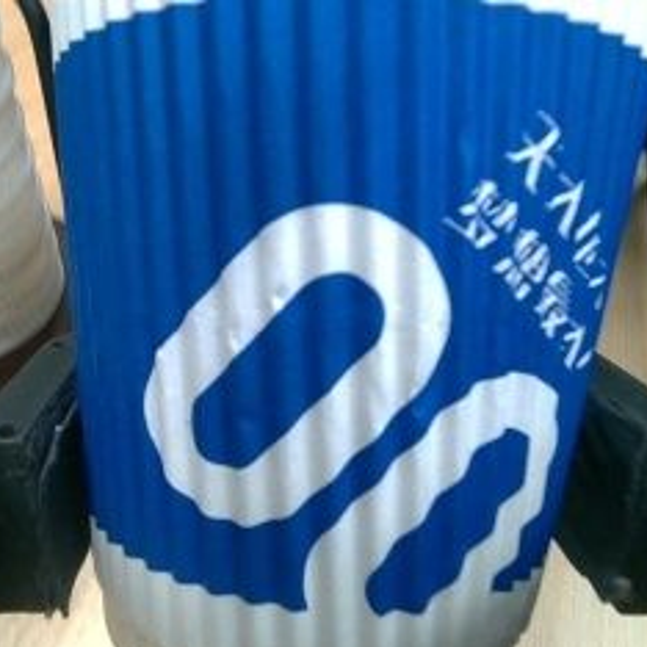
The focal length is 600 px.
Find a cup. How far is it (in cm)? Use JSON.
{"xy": [347, 161], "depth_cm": 4.7}
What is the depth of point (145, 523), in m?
0.064
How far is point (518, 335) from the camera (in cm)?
5.4
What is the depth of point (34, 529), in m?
0.067
